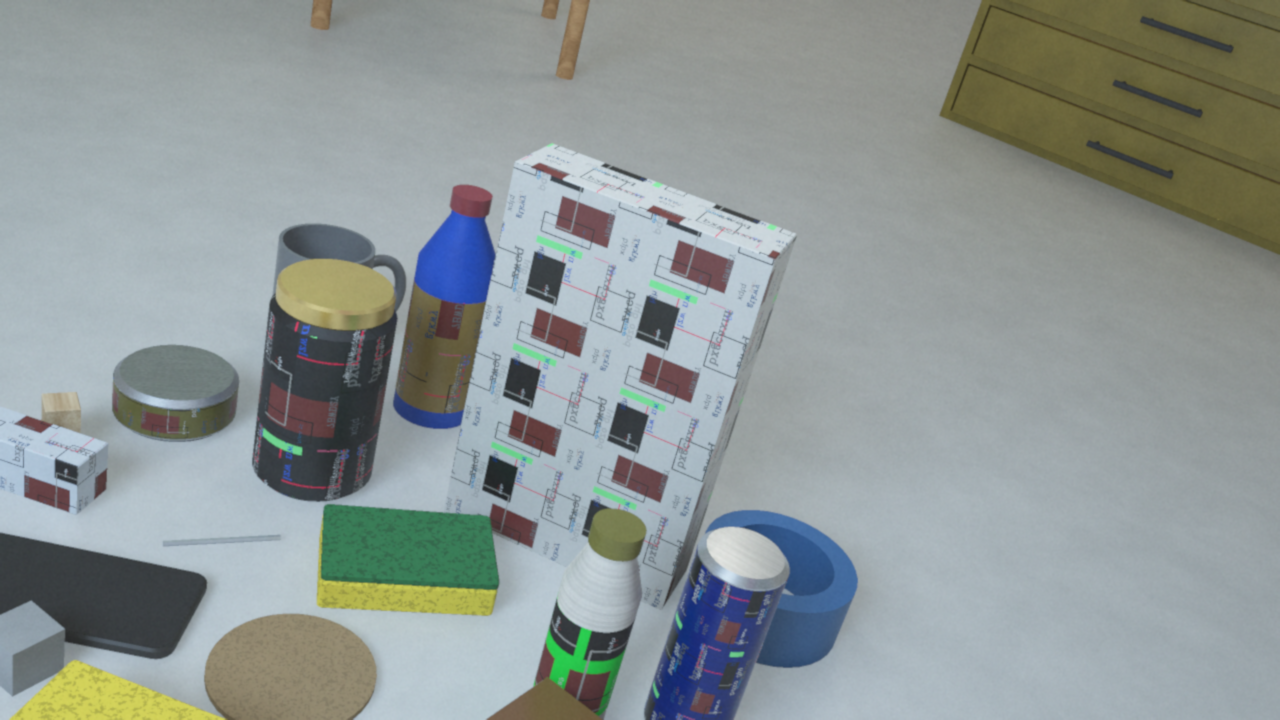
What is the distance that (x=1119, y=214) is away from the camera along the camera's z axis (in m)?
1.999

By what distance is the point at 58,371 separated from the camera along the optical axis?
2.919 feet

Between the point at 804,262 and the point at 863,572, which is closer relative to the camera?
the point at 863,572

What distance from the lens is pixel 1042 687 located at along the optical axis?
84.5 centimetres

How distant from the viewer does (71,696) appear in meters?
0.591

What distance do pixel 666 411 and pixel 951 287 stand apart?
2.762ft

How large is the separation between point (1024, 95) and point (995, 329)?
940 mm

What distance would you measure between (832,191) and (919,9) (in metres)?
1.906

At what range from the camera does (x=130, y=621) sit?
683 mm

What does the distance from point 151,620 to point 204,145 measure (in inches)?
30.31

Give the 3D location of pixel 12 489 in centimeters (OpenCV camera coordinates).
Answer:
(-39.8, 8.2, 76.1)

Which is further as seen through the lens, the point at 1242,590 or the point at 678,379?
the point at 1242,590

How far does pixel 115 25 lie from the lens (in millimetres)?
1602

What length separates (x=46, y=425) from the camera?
2.525 ft

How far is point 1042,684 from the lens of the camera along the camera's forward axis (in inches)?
33.40

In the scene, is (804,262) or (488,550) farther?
(804,262)

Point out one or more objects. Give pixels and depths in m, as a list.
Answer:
- jar (323, 379): 0.776 m
- cube (29, 648): 0.623 m

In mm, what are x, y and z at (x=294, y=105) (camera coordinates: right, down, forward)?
(-432, -318, 1501)
